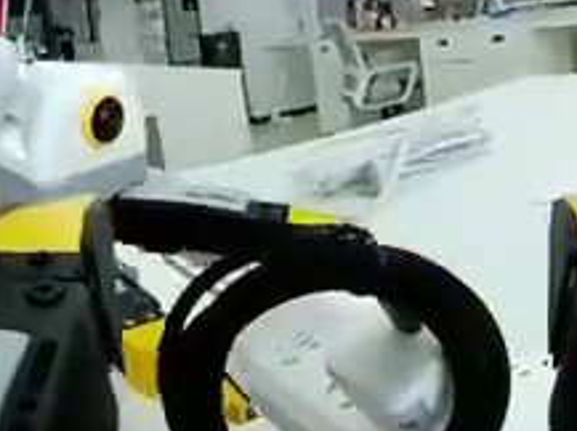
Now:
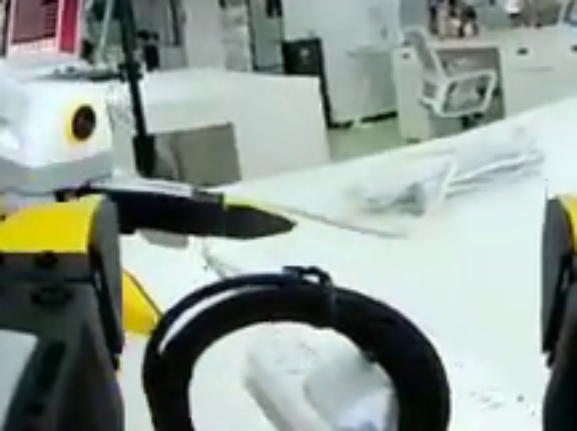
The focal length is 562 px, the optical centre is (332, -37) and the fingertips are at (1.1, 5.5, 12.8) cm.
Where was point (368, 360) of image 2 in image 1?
[407, 329]
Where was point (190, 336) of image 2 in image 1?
[221, 312]
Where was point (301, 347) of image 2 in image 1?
[300, 333]
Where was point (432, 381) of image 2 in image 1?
[491, 342]
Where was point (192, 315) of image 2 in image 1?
[218, 291]
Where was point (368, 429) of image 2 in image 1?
[419, 409]
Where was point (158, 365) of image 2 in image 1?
[182, 347]
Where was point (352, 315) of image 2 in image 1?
[403, 273]
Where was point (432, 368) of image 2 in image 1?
[489, 328]
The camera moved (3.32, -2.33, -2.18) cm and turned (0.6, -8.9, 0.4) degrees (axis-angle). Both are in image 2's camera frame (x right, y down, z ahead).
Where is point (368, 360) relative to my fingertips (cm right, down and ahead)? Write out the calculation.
Match in image 1: (407, 329)
Lens distortion: large, but it has little effect on this depth
With the camera's turn undone = (407, 329) rotated by (-0.6, 8.9, -0.4) degrees = (502, 349)
Shift in x = 502 - 368 = 134 px
Pixels from centre = 502 - 332 = 170 px
Depth = (focal length * move right - pixels from centre * move ahead) / shift = (562 * 3.32 - 170 * (-2.18)) / 134 = (1865.84 - (-370.6)) / 134 = 2236.44 / 134 = 16.7 cm
Right of the camera ≈ 1.3 cm
Down from the camera ≈ 14.5 cm
From the fingertips = (right, down, depth) - fingertips = (1.3, 14.5, 16.7) - (1.1, 5.5, 12.8) = (0.2, 9.0, 3.9) cm
Is that point where the fingertips would close? no
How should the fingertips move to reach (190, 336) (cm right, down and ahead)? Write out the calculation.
Match in image 1: (221, 312)
Lens distortion: too large to triangulate
Depth by eye ≈ 13.9 cm
Right of the camera ≈ -4.3 cm
Down from the camera ≈ 11.3 cm
From the fingertips = (right, down, depth) - fingertips = (-4.3, 11.3, 13.9) - (1.1, 5.5, 12.8) = (-5.4, 5.8, 1.1) cm
Is that point where the fingertips would close? no
